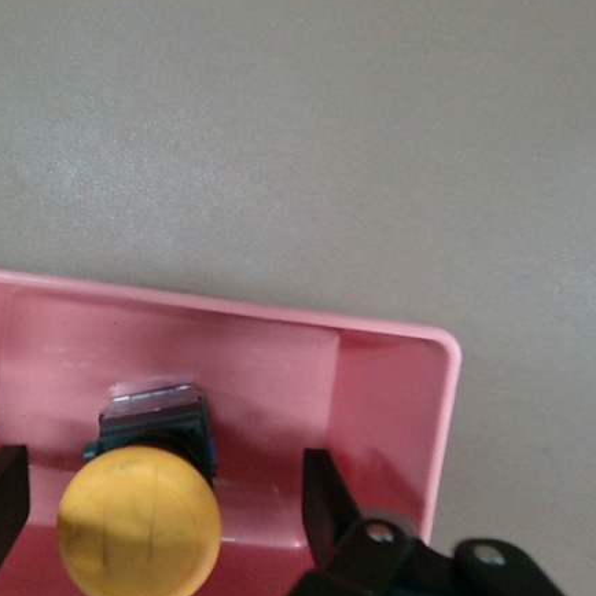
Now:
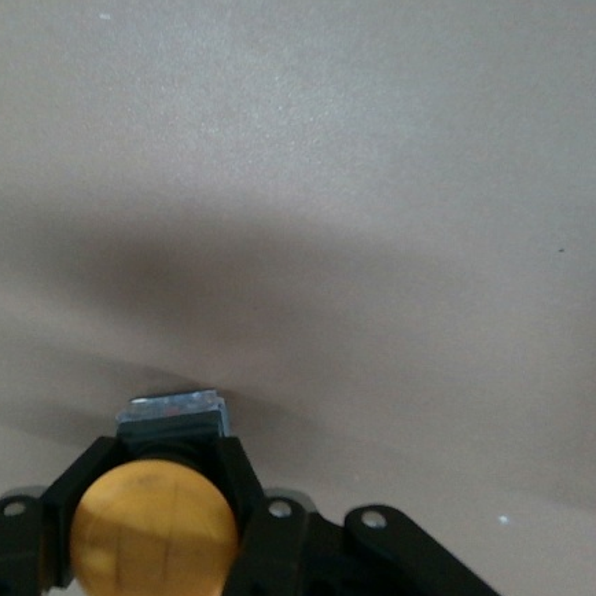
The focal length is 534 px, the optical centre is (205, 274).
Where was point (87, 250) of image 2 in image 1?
out of view
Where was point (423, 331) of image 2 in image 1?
out of view
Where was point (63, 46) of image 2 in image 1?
out of view
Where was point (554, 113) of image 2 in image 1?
out of view
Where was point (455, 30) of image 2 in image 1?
out of view
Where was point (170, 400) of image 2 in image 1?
moved
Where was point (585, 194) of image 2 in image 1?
out of view
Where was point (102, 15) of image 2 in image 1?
out of view
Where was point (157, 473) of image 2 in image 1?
moved
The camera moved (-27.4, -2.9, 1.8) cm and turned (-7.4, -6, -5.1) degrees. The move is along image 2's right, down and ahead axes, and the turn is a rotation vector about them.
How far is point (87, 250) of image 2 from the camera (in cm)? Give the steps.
Match in image 1: out of view, so can't triangulate
Depth ~ 19.3 cm
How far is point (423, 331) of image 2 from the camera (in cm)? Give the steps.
Match in image 1: out of view, so can't triangulate
Depth ~ 19.4 cm
